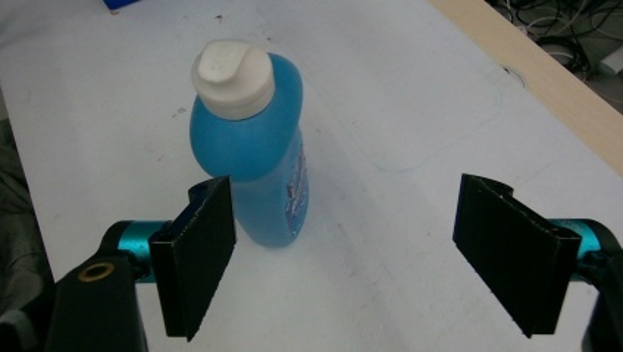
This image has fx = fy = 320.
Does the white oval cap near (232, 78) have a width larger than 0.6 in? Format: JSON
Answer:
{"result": true}
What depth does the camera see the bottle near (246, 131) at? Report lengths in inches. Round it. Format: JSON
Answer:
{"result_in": 5}
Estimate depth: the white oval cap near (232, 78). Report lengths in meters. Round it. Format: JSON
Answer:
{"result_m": 0.12}
